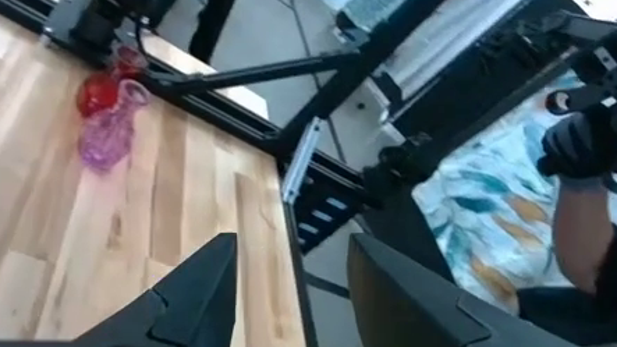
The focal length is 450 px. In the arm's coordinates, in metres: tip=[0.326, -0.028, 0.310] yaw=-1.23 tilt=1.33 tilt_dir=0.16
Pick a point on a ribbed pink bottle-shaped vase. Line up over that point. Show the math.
Ribbed pink bottle-shaped vase: pixel (107, 131)
Going straight down, the gripper lands: below the image
Gap right in the image ≈ -0.040 m
Gap up in the image ≈ 0.358 m
Image right, in the arm's axes = (cos(yaw), sin(yaw)) = (cos(-1.23), sin(-1.23)) = (0.334, -0.942)
Image up, in the arm's axes = (-sin(yaw), cos(yaw)) = (0.942, 0.334)
Move = gap right * image right + gap up * image up = -0.040 * (0.334, -0.942) + 0.358 * (0.942, 0.334) = (0.324, 0.157) m
Target = tip + move = (0.326, -0.028) + (0.324, 0.157) = (0.650, 0.129) m
Length of the move = sqrt(0.324^2 + 0.157^2) = 0.360 m
Already lined up (within 0.02 m)? 0.360 >= 0.02, so no
